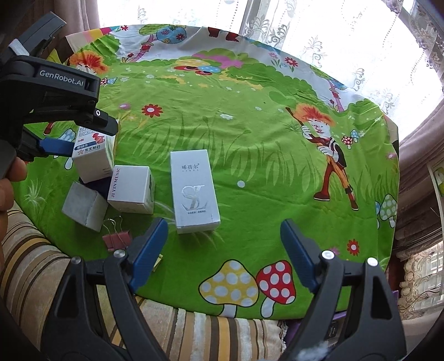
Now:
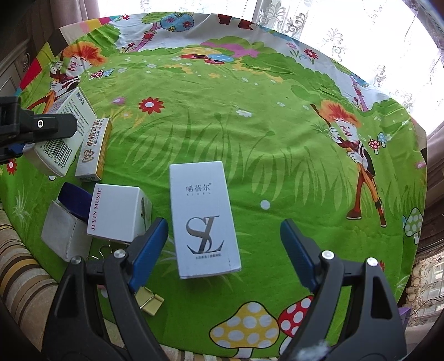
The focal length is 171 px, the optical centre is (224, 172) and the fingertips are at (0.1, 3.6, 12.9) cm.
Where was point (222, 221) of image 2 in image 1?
[206, 189]
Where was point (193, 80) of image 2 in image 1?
[185, 89]
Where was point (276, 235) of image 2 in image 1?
[250, 207]
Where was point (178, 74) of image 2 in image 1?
[173, 84]
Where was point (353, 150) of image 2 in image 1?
[323, 145]
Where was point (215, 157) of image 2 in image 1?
[203, 148]
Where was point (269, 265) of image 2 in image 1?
[246, 230]
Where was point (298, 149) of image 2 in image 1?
[270, 143]
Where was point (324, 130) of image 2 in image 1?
[296, 128]
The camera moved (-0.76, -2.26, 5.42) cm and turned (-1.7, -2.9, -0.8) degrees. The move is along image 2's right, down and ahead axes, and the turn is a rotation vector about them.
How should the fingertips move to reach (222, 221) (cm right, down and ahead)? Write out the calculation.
Match in image 1: (206, 189)
Lens distortion: small
Without the rotation = (206, 189) rotated by (1.7, 2.9, 0.8) degrees = (215, 184)
Disparity in y = 184 - 221 = -37 px
Pixels from centre = 184 - 172 = 12 px
Depth = (focal length * move down - pixels from centre * move ahead) / disparity = (171 * (-2.26) - 12 * 5.42) / (-37) = (-386.46 - 65.04) / (-37) = -451.5 / (-37) = 12.2 cm
Right of the camera = (x - centre x) * depth / focal length = (222 - 224) * 12.2 / 171 = -0.1 cm
Down from the camera = (y - centre y) * depth / focal length = (221 - 172) * 12.2 / 171 = 3.5 cm
From the fingertips = (right, down, depth) - fingertips = (-0.1, 3.5, 12.2) - (0.1, 3.6, 12.9) = (-0.2, -0.1, -0.7) cm
Between the fingers? yes
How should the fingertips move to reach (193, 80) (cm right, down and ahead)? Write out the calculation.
Match in image 1: (185, 89)
Lens distortion: too large to triangulate
Depth by eye: about 24.4 cm
Right of the camera: about -5.1 cm
Down from the camera: about -14.9 cm
From the fingertips = (right, down, depth) - fingertips = (-5.1, -14.9, 24.4) - (0.1, 3.6, 12.9) = (-5.2, -18.5, 11.5) cm
Between the fingers? no
